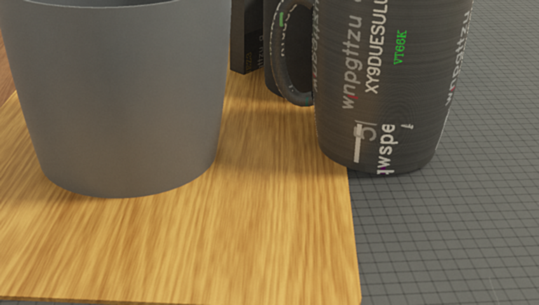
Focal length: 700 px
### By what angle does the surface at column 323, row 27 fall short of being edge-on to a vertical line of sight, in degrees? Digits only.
1

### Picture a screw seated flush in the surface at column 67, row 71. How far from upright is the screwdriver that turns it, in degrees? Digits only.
86

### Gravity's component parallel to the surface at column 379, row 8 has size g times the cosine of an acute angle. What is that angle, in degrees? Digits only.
0

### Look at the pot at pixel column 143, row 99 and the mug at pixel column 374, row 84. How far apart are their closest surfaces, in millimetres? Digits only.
31

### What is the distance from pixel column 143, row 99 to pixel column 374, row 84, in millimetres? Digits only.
135

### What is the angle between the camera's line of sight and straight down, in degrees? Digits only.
61

